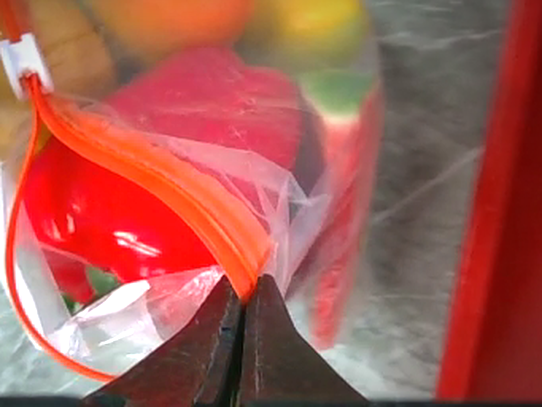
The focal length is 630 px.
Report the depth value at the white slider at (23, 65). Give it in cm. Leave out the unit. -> 15.4
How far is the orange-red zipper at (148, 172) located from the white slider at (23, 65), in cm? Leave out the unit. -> 4.7
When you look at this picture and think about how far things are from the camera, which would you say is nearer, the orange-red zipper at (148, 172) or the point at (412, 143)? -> orange-red zipper at (148, 172)
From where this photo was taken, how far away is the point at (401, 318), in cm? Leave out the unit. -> 36.7
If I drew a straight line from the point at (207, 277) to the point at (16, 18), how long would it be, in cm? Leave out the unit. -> 8.5
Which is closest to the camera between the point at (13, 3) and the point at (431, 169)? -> point at (13, 3)
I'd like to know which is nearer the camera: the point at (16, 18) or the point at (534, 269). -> point at (16, 18)
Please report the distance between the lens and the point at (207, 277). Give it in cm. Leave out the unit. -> 15.1
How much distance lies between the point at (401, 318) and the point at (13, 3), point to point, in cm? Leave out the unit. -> 27.6
